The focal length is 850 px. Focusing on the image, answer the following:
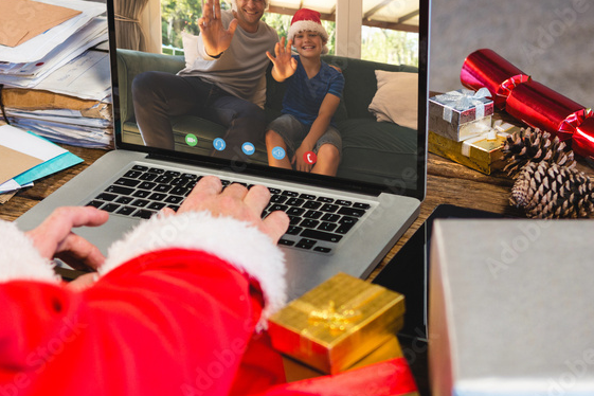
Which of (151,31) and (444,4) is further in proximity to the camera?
(444,4)

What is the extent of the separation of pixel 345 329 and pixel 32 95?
618 mm

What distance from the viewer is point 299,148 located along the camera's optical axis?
974mm

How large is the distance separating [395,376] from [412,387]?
0.02 m

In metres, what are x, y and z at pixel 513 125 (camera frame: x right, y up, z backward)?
(0.28, 0.09, -1.09)

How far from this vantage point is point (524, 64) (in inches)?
119

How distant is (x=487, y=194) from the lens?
0.99m

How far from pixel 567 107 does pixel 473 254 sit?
51 centimetres

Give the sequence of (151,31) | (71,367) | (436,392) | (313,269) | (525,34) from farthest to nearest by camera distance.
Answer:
(525,34) → (151,31) → (313,269) → (436,392) → (71,367)

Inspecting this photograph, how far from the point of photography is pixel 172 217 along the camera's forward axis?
722 millimetres

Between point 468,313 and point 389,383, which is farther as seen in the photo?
point 389,383

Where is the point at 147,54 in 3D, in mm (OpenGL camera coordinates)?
(-181, 174, -1028)

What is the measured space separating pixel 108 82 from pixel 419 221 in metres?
0.46

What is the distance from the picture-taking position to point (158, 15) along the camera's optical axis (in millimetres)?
1009

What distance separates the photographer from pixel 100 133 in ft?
3.62

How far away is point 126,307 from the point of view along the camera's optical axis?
60 cm

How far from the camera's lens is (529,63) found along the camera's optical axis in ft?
9.93

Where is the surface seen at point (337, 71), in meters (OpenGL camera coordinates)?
(0.04, 0.14, -0.93)

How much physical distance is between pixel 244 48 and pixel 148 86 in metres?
0.15

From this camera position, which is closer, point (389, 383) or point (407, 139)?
point (389, 383)

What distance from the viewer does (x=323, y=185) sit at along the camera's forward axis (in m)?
0.98

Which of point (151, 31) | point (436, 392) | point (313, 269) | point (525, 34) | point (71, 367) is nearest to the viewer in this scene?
point (71, 367)

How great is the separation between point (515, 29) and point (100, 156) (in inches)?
98.7
